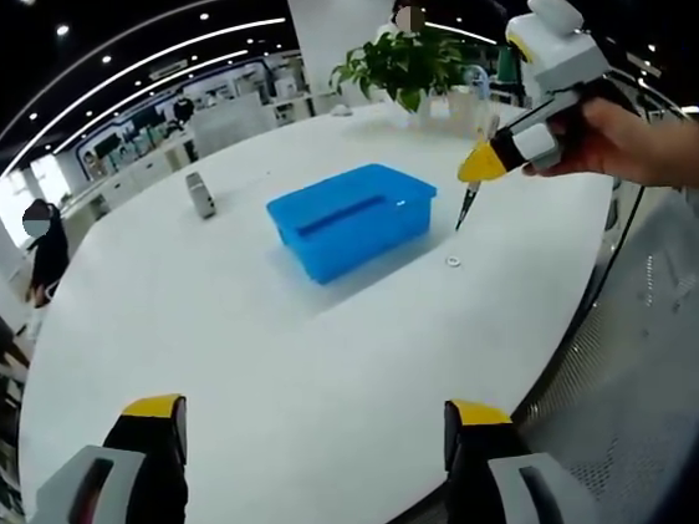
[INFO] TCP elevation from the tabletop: 71 mm
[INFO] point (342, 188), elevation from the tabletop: 36 mm
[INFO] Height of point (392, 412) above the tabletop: 0 mm
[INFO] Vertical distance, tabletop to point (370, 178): 34 mm
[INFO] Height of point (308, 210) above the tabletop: 28 mm
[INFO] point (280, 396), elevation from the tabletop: 0 mm
